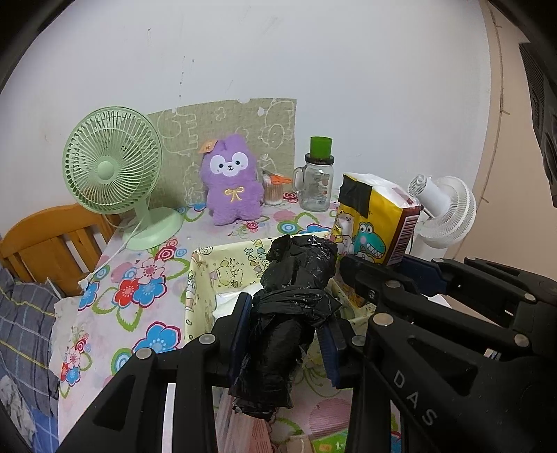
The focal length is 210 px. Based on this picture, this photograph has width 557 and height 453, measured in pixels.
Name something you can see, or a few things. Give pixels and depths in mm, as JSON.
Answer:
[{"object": "black bag roll", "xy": [288, 313], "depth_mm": 93}]

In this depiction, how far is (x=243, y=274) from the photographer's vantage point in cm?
30.4

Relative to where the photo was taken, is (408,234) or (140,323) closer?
(408,234)

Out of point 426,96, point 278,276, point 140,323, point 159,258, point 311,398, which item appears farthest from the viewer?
point 426,96

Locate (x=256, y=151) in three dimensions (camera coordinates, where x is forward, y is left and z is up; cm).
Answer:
(54.4, 6.7, 25.3)

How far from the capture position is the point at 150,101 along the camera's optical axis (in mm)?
376

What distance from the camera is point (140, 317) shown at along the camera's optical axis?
0.927 feet

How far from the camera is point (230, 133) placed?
1.626ft

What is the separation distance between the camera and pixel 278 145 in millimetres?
548

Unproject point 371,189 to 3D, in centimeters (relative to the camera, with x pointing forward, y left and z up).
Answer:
(10.0, -4.7, 2.8)

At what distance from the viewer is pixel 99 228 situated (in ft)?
1.575

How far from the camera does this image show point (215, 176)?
459 mm

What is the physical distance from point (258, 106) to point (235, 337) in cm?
55.7

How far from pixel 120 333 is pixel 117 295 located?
0.300 ft

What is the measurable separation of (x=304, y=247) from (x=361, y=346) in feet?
0.236

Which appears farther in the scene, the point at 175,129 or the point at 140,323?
the point at 175,129

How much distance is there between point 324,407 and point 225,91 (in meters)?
0.645

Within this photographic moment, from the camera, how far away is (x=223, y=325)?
8.3 centimetres
